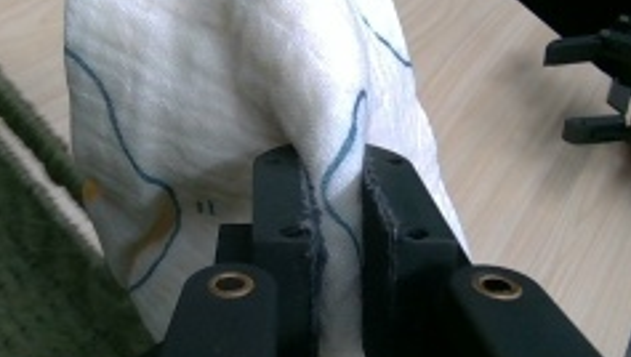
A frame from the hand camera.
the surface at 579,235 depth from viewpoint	446 mm
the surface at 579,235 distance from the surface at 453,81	152 mm
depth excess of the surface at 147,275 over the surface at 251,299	68 mm
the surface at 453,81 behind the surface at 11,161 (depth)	262 mm
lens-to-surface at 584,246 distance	443 mm
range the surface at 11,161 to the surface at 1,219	65 mm
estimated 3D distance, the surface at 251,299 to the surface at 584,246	429 mm
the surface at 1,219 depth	268 mm
